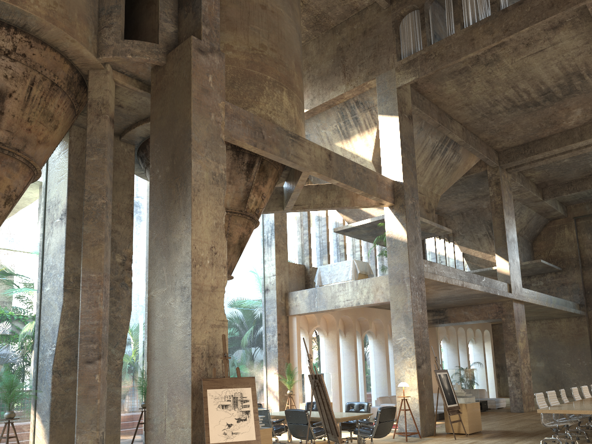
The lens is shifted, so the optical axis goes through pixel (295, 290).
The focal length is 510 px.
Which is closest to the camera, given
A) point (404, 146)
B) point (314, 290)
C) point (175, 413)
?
point (175, 413)

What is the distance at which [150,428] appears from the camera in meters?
7.16

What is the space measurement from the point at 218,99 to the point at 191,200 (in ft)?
5.78

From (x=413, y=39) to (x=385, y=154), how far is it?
314 centimetres

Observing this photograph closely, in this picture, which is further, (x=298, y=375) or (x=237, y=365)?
(x=237, y=365)

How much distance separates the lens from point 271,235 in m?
15.8

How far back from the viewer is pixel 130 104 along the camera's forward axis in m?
9.15

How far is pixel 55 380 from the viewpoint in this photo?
9.07 m

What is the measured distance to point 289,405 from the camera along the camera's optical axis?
47.4ft

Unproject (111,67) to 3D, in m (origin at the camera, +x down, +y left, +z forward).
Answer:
(-3.54, 2.92, 8.05)

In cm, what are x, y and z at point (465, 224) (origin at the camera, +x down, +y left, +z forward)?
(-317, -814, 2437)

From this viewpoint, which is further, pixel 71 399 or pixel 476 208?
pixel 476 208

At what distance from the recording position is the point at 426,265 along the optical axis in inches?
537

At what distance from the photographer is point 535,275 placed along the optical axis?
26146mm

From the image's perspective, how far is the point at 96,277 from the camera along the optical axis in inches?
291

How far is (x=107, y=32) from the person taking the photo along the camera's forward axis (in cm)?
770

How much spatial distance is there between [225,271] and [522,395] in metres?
13.8

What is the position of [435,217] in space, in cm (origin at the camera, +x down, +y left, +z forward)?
(-353, -666, 2433)

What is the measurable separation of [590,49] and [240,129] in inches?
382

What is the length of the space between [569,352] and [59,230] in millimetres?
23734

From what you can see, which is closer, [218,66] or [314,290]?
[218,66]

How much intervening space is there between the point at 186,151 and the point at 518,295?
14842 millimetres

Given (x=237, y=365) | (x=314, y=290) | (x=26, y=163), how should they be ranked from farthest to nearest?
1. (x=237, y=365)
2. (x=314, y=290)
3. (x=26, y=163)
